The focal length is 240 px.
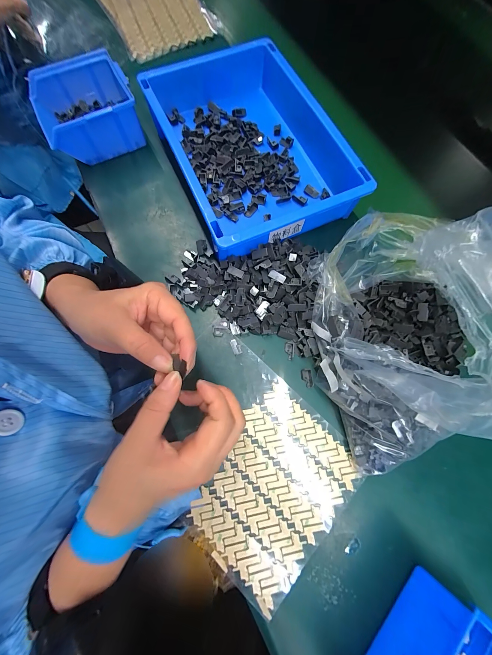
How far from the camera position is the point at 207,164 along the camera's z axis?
13.95 inches

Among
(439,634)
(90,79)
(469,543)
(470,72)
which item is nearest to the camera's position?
(439,634)

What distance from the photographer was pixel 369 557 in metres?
0.247

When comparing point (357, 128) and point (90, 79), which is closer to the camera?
point (90, 79)

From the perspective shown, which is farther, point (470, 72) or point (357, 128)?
point (470, 72)

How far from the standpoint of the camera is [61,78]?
338 millimetres

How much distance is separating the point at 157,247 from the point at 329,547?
417 millimetres

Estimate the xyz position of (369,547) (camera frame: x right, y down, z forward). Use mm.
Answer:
(129, 230, 251)

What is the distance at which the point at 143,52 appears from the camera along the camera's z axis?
0.423m

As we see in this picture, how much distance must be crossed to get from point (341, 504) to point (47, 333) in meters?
0.335

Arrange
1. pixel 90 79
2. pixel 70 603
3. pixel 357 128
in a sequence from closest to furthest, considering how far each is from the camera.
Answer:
pixel 70 603
pixel 90 79
pixel 357 128

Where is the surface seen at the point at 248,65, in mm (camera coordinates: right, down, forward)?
(4, -398, 364)

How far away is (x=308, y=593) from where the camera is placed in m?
0.242

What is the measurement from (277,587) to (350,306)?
0.302 metres

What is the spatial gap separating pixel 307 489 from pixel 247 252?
0.955 ft

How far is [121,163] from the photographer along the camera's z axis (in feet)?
1.221

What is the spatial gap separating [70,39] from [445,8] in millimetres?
754

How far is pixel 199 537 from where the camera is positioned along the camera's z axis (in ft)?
2.087

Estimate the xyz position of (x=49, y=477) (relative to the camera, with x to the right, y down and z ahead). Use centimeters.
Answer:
(-15.7, 12.0, 19.2)

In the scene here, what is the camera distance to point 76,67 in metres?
0.335

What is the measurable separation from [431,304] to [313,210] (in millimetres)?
185

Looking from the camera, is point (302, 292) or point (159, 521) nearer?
point (302, 292)

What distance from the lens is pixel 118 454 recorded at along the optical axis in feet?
0.550
